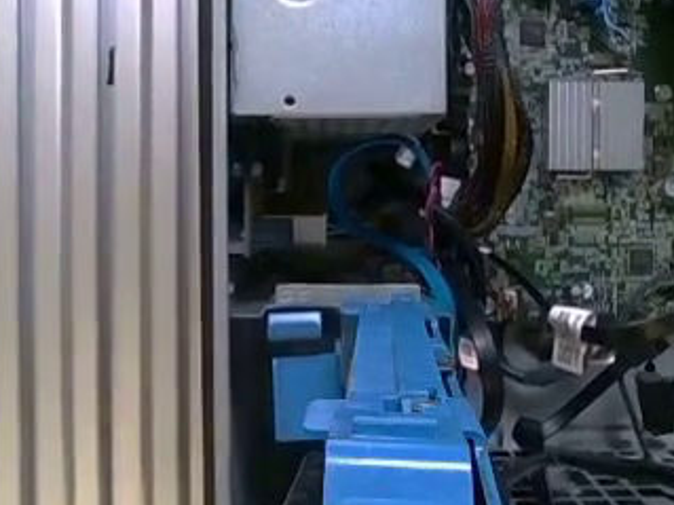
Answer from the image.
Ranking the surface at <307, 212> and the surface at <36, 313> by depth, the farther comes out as the surface at <36, 313>.
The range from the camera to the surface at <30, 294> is 41.1 cm.
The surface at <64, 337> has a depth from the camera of 41.3 cm.
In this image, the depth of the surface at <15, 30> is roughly 40.3 cm.
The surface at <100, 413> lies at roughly 41.4 cm from the camera.
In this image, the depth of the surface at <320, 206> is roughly 31.7 cm.
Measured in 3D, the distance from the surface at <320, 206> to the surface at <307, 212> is 0.9 cm.
